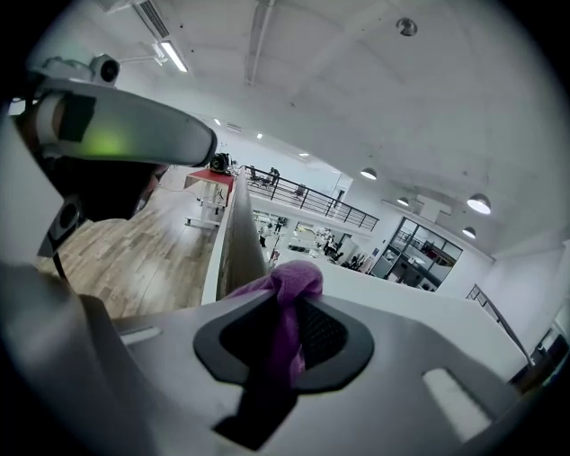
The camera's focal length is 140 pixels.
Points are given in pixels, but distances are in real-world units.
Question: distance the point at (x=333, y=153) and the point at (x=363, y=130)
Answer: 130 cm

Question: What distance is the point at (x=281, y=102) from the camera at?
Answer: 300 cm

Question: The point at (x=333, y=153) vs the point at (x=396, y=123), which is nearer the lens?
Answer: the point at (x=396, y=123)

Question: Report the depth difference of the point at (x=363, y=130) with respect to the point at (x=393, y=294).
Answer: 221 cm

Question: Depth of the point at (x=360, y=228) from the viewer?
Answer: 658 cm

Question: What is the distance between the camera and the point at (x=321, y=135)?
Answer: 386 cm

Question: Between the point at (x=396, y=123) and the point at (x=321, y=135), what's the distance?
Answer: 233 cm

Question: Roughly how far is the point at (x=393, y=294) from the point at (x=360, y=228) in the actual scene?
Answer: 625 cm

